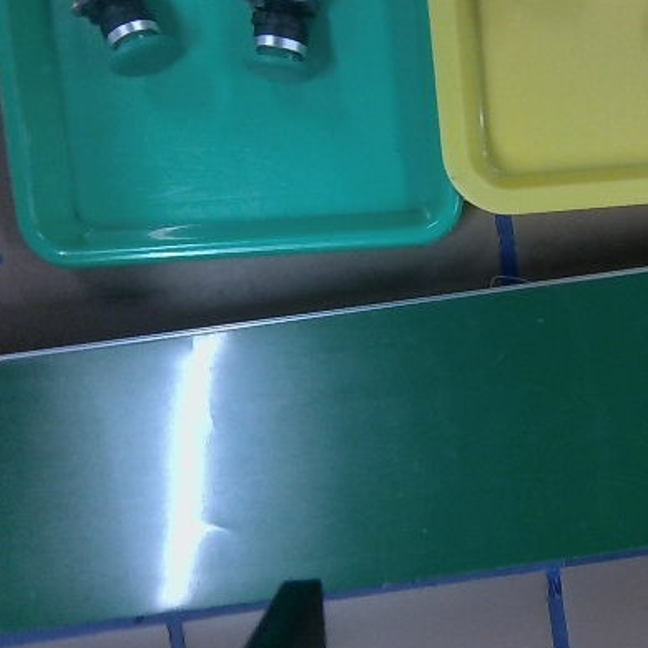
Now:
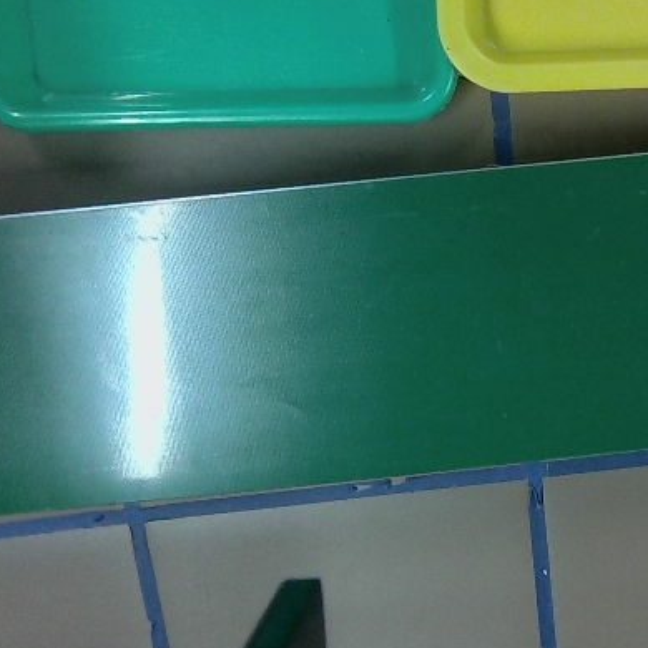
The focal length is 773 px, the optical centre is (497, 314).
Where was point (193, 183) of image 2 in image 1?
[222, 307]
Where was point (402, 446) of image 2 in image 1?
[423, 552]
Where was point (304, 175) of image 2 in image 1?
[324, 294]
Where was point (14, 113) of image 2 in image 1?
[59, 252]
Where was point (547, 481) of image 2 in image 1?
[565, 571]
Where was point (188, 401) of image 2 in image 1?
[222, 516]
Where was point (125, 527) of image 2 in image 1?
[163, 627]
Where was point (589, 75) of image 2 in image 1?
[584, 196]
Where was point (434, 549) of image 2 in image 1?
[457, 643]
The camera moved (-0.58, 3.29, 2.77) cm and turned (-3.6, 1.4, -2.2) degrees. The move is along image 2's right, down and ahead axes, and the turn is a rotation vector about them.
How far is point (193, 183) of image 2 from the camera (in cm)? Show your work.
Match in image 1: (222, 307)
Lens distortion: small
With the camera's turn undone = (222, 307) rotated by (3.6, -1.4, 2.2) degrees = (201, 247)
Shift in y = 247 − 183 = 64 px
Pixels from centre = 247 − 314 = -67 px
Depth = (focal length × move down − pixels from centre × move ahead) / shift = (773 × 3.29 − (-67) × 2.77) / 64 = (2543.17 − (-185.59)) / 64 = 2728.76 / 64 = 42.6 cm
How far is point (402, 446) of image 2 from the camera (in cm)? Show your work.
Match in image 1: (423, 552)
Lens distortion: small
With the camera's turn undone = (423, 552) rotated by (3.6, -1.4, 2.2) degrees = (397, 497)
Shift in y = 497 − 446 = 51 px
Pixels from centre = 497 − 314 = 183 px
Depth = (focal length × move down − pixels from centre × move ahead) / shift = (773 × 3.29 − 183 × 2.77) / 51 = (2543.17 − 506.91) / 51 = 2036.26 / 51 = 39.9 cm
